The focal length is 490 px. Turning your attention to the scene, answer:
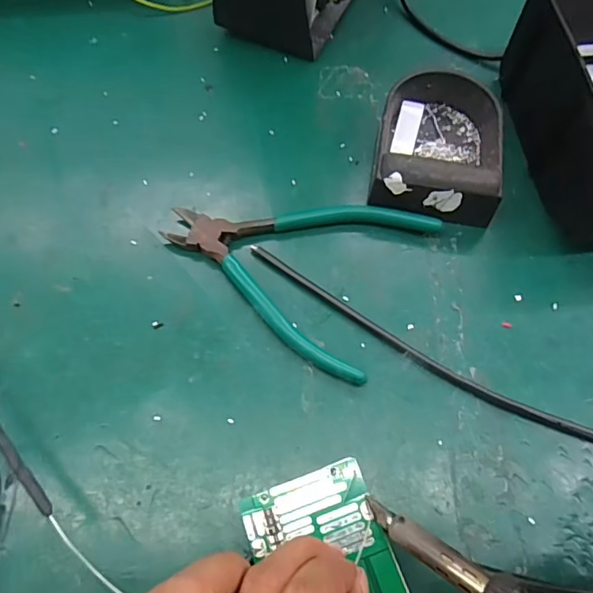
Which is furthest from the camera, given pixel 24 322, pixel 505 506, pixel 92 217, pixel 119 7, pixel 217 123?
pixel 119 7

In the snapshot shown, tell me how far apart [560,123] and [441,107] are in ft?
0.272

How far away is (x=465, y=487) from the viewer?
24.4 cm

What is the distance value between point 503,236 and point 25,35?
1.281ft

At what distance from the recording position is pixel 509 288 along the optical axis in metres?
0.291

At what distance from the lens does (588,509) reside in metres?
0.239

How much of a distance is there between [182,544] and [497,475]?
158 mm

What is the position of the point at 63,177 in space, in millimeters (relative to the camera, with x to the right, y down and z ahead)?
(-156, -80, 329)

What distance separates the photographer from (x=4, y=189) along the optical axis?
0.324 metres

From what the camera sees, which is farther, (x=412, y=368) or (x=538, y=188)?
(x=538, y=188)

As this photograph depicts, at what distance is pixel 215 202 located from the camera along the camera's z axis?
31.6 centimetres

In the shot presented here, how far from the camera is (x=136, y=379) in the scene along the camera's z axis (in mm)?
268

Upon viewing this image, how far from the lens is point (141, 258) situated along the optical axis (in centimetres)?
30.0

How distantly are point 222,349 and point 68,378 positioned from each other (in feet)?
0.281

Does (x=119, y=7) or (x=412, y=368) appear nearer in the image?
(x=412, y=368)

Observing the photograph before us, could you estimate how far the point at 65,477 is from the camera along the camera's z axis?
24.8 cm

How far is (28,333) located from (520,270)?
0.960ft

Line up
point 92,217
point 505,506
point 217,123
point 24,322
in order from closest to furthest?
point 505,506
point 24,322
point 92,217
point 217,123

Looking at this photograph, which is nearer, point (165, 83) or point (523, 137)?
point (523, 137)

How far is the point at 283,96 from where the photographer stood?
0.358 metres

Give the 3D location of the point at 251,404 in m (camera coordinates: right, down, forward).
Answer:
(-0.024, 0.058, 0.262)

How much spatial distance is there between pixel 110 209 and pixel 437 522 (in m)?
0.263

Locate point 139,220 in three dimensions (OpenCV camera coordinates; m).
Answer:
(-0.100, -0.048, 0.311)
